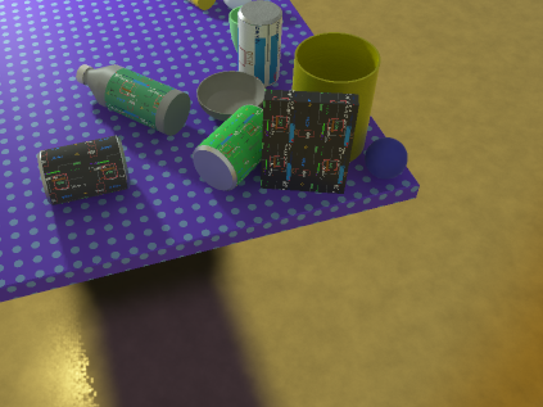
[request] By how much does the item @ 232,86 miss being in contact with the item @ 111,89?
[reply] 1.3 cm.
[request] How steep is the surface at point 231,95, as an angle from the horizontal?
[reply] 1°.
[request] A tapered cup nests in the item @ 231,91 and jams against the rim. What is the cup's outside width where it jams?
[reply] 10.1 cm.
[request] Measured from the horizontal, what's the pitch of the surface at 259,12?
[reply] 0°.
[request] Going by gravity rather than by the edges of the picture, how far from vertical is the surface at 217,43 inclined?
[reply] 90°.
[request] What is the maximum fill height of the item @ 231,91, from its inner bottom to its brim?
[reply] 2.5 cm.
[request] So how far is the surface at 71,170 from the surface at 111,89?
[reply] 18.0 cm.
